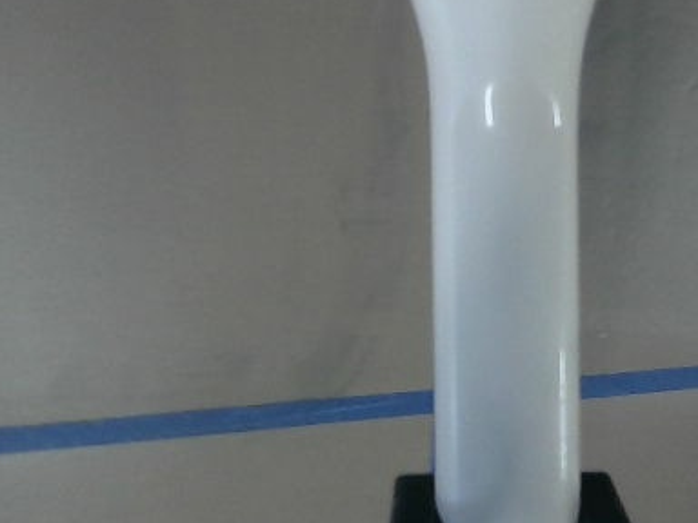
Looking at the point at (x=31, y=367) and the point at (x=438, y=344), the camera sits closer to the point at (x=438, y=344).
